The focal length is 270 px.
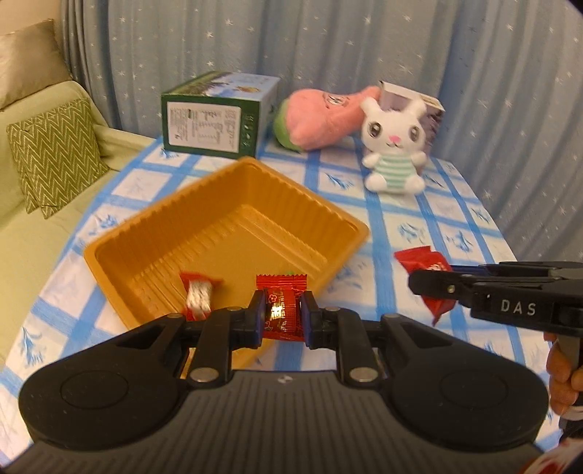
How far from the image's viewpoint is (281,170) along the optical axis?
1.701ft

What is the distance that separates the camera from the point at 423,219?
46.0cm

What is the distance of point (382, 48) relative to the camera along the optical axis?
21.84 inches

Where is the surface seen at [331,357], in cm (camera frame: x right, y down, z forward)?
(5.1, 13.7, 26.9)

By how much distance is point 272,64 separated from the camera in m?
0.73

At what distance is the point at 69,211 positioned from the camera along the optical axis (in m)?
0.80

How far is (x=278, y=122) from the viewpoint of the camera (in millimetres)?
550

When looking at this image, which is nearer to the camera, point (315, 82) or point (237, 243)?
point (237, 243)

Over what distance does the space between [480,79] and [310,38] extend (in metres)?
0.50

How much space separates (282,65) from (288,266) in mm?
664

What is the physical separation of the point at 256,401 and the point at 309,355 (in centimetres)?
23.9

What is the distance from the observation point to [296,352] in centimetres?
26.9

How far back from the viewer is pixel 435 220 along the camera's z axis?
46.5cm

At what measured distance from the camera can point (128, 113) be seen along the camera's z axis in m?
1.03

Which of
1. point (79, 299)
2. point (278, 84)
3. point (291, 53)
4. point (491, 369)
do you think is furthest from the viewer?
point (291, 53)

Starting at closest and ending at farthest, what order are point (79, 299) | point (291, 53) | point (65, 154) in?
point (79, 299), point (291, 53), point (65, 154)

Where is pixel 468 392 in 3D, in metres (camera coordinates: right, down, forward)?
(0.043, 0.038, 0.045)

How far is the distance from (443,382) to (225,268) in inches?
12.00

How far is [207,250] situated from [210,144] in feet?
0.84

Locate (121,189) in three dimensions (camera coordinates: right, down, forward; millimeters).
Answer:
(-289, -73, 414)

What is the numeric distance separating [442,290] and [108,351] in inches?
7.28

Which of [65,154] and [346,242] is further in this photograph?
[65,154]

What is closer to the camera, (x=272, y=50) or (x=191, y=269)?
(x=191, y=269)
